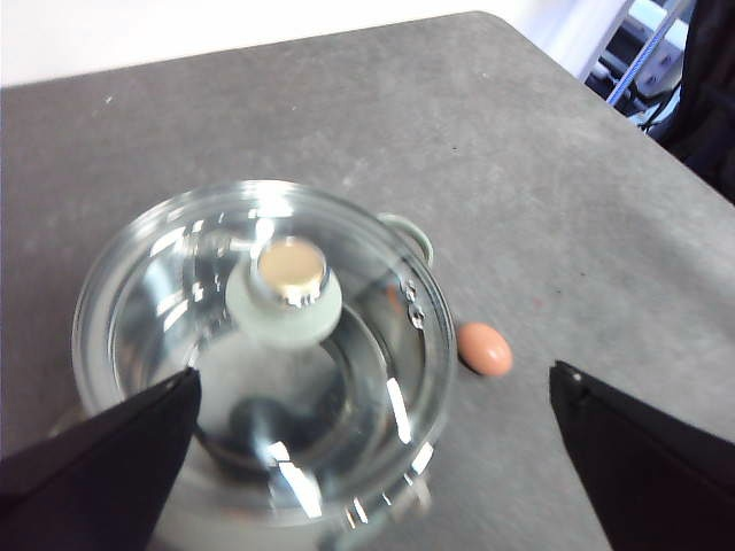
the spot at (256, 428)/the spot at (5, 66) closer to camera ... the spot at (256, 428)
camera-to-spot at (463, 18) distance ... 97.6cm
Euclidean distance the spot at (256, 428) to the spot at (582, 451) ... 33.2cm
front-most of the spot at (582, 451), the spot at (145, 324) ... the spot at (582, 451)
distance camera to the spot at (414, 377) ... 37.0cm
